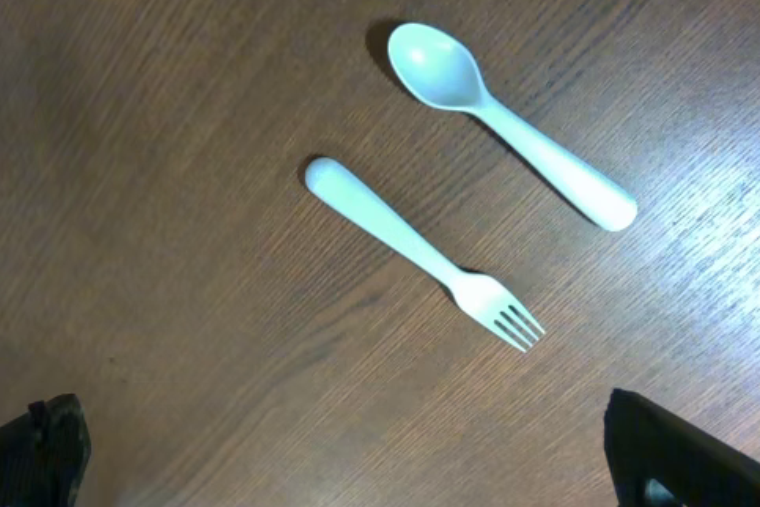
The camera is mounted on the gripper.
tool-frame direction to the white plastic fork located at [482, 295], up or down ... down
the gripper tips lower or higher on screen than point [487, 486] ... higher
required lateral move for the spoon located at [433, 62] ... right
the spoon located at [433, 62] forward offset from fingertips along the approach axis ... 20.1 cm
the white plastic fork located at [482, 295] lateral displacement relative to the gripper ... right: 8.5 cm
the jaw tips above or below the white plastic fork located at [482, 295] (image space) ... below
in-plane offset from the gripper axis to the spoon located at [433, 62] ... right: 5.0 cm; up: 4.4 cm
